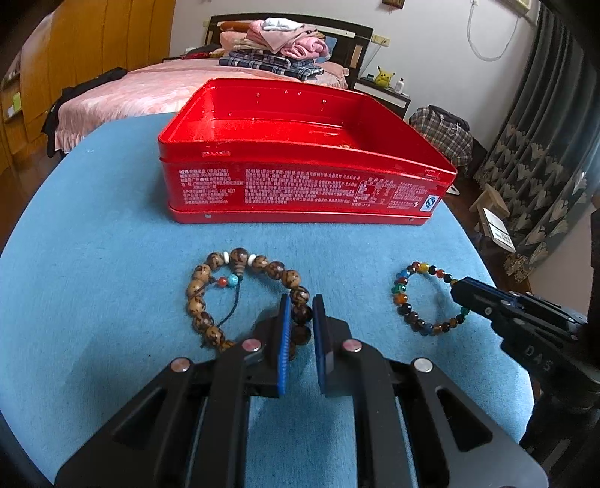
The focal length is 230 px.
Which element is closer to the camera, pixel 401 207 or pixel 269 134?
pixel 401 207

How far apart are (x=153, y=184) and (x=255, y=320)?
16.2cm

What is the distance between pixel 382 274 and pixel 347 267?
0.029m

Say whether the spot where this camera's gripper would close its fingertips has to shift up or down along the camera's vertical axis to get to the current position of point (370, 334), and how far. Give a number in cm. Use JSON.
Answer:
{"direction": "down", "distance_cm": 2.0}

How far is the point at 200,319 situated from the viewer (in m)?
0.111

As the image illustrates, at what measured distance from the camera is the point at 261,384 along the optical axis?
62 millimetres

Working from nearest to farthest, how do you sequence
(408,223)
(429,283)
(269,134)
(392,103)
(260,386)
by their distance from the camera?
1. (260,386)
2. (429,283)
3. (408,223)
4. (269,134)
5. (392,103)

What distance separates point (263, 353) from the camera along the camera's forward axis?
0.075m

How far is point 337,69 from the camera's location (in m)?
1.570

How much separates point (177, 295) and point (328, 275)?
0.099 m

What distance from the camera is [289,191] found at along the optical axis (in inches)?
6.04

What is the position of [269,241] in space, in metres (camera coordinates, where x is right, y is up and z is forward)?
(-0.022, 0.004, 0.164)

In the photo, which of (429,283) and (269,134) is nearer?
(429,283)

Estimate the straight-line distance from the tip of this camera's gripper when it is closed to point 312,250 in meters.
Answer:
0.048

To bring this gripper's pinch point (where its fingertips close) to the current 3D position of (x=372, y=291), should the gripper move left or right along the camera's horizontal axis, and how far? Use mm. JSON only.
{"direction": "right", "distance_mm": 49}

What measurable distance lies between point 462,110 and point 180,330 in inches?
99.74

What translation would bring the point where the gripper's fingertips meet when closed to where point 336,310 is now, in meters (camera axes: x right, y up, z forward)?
(0.022, -0.005, 0.008)

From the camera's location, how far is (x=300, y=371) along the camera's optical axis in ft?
0.360

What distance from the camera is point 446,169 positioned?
18.3cm

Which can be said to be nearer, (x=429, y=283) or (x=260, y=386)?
(x=260, y=386)

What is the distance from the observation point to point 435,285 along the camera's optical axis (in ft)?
0.547

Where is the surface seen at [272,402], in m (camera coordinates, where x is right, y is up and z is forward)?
(-0.015, -0.078, 0.096)

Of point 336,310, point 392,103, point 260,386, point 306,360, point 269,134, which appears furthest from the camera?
point 392,103

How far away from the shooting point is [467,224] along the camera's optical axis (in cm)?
122.8

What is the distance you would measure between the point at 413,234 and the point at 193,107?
25.2cm

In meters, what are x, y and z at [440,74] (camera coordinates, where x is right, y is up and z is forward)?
(1.286, 1.589, 1.393)

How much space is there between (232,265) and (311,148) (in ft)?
0.285
